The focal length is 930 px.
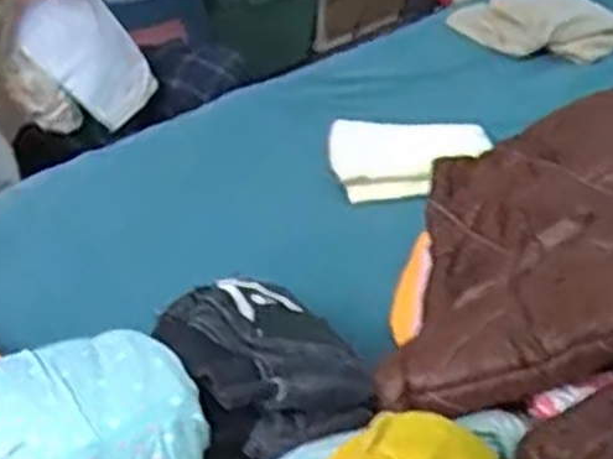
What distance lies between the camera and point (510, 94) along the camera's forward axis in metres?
1.213

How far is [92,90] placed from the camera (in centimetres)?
110.9

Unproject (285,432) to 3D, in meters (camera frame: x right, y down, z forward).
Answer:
(-0.014, 0.133, 0.602)

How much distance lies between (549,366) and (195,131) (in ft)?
2.088

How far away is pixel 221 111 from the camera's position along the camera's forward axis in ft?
3.574

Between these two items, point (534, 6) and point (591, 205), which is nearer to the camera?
point (591, 205)

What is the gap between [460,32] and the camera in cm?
124.4

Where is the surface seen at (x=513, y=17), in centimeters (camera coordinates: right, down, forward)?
(26.7, -27.5, 128.3)

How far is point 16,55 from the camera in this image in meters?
1.143

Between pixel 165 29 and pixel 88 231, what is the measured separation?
0.894 m

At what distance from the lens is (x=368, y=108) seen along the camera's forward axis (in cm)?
114.8

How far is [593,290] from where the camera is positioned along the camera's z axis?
52.6cm

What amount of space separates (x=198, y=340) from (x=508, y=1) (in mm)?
849

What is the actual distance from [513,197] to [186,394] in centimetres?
26.9

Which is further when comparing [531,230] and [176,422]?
[531,230]

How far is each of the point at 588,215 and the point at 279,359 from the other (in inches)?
8.73

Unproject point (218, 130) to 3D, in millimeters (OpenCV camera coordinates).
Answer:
(-101, -113, 1065)

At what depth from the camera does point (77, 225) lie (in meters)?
0.975

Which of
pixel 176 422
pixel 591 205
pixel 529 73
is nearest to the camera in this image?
pixel 176 422

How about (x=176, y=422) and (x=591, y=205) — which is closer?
(x=176, y=422)

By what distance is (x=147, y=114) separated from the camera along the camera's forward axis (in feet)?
3.823

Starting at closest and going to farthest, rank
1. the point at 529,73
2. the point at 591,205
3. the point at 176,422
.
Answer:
1. the point at 176,422
2. the point at 591,205
3. the point at 529,73

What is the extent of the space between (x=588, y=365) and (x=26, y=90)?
2.879 ft
